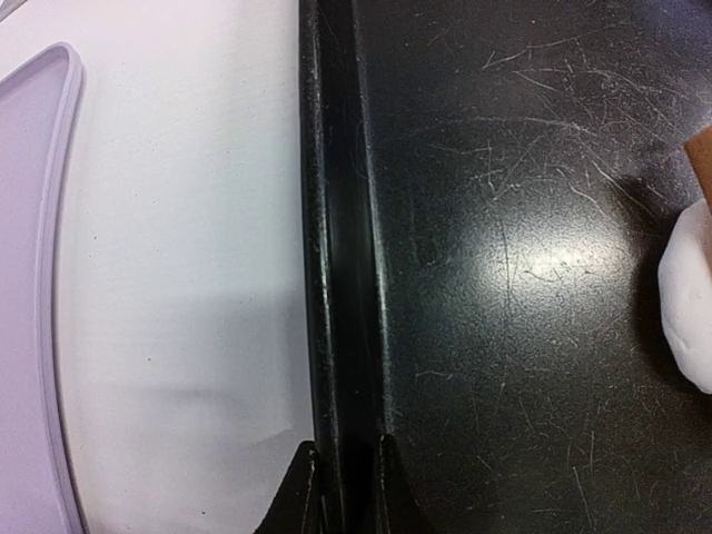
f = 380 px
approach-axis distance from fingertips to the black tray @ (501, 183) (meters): 0.041
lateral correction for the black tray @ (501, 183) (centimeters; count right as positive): 4.5
